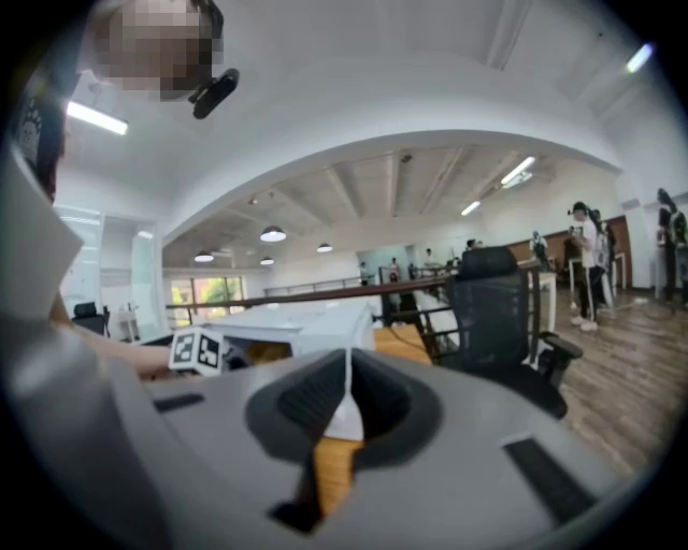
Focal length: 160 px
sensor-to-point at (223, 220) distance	4.25 m
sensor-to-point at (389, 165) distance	3.48 m
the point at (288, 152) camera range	1.25 m
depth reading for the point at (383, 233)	6.03 m
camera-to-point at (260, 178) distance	1.35 m
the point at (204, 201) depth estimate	1.53 m
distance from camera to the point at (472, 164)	2.95 m
